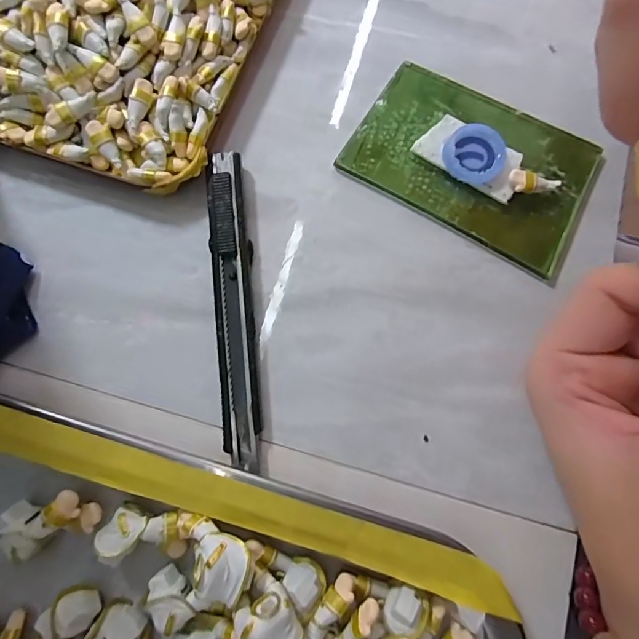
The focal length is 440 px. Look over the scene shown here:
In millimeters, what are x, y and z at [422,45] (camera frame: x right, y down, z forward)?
(51, -136, 204)

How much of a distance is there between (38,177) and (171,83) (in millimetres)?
74

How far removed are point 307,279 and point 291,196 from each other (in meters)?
0.039

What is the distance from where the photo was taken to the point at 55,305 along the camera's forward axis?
18.4 cm

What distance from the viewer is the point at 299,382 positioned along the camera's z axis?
182 millimetres

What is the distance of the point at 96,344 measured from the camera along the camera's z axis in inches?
7.19

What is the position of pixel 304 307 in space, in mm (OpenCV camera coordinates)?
(-6, -6, 186)

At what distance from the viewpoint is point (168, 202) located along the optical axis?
0.626ft

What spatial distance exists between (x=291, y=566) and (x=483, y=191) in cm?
16.7

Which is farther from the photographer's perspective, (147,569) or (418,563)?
(147,569)

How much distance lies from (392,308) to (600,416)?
0.272ft

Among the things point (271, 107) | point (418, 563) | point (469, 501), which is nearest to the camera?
point (418, 563)

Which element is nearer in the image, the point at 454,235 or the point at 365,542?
the point at 365,542

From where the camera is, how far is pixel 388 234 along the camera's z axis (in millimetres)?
193

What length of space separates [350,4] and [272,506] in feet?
0.756

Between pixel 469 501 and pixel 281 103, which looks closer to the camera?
pixel 469 501

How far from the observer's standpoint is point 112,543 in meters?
0.155

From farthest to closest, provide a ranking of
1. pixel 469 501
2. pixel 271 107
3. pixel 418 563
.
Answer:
1. pixel 271 107
2. pixel 469 501
3. pixel 418 563

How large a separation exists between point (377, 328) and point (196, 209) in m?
0.094

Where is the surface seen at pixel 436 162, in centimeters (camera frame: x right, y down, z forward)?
(5.2, -7.1, 18.8)

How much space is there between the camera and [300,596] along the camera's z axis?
6.00 inches

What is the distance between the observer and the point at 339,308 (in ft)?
0.613

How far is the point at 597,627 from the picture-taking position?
0.498 ft
